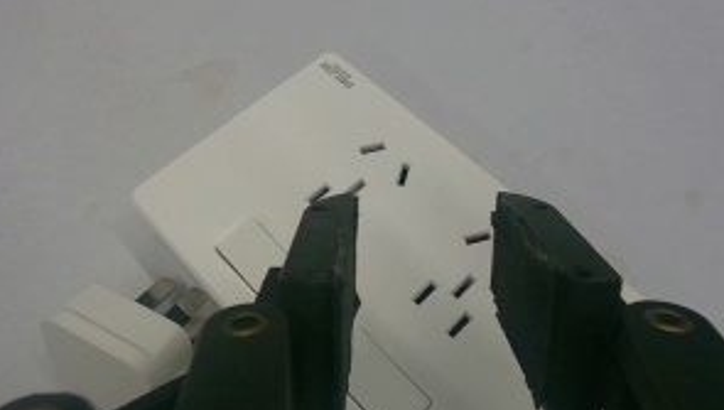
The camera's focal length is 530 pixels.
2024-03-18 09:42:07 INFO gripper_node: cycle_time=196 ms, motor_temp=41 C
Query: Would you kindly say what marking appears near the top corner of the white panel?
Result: There is small, dark printed lettering near the top corner of the panel.
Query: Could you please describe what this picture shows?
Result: A dark two-fingered gripper is positioned over a white socket panel with slotted openings and rectangular switches, with a white plug lying beside it on a pale surface.
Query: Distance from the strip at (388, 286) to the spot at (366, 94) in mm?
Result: 67 millimeters.
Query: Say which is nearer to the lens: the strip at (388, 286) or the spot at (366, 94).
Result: The strip at (388, 286).
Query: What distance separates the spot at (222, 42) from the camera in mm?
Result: 225 millimeters.
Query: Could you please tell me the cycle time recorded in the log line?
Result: The recorded cycle time is 196 ms.
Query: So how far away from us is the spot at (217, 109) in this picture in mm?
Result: 209 millimeters.
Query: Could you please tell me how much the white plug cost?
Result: I'm sorry, but the plug's price can't be determined from the photo.
